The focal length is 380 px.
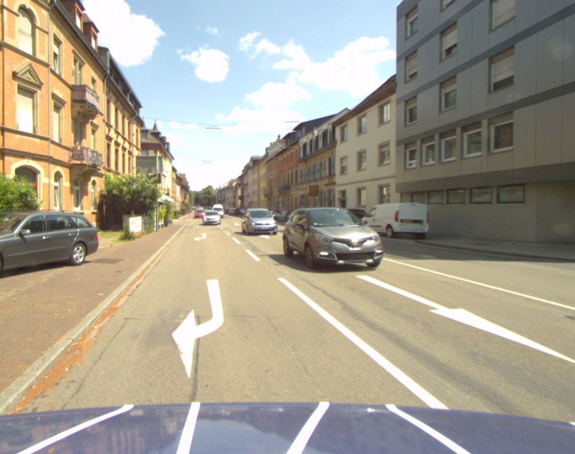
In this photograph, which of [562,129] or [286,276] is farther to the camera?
[562,129]

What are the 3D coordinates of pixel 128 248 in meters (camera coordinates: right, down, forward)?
(-6.85, 0.93, 15.23)

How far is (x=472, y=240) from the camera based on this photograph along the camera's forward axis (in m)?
20.4

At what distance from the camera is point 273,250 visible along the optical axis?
1535cm

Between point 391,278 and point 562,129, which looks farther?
point 562,129

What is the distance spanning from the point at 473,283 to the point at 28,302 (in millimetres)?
8787

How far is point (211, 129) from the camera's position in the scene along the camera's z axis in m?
31.0

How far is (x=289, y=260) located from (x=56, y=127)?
44.4 ft

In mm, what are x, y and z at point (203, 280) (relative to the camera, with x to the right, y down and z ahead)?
(-2051, 1270, 8775)

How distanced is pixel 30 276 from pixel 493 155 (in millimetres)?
19310

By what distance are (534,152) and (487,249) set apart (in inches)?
185

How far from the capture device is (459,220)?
22609 mm

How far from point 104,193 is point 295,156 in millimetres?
34881

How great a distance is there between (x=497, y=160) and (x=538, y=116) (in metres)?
2.43

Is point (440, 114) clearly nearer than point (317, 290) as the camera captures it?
No

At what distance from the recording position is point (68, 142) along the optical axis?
17785mm

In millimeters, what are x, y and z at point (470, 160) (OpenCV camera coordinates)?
(8366, -3244, 21030)

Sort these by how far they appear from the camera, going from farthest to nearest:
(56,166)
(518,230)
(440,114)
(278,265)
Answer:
(440,114) > (518,230) > (56,166) > (278,265)

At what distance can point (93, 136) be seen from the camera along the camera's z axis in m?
22.6

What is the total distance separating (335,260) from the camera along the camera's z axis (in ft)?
32.7

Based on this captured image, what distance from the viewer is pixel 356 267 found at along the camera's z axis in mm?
10817

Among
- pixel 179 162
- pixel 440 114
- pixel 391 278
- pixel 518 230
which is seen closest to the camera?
pixel 391 278

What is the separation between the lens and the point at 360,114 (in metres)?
34.2
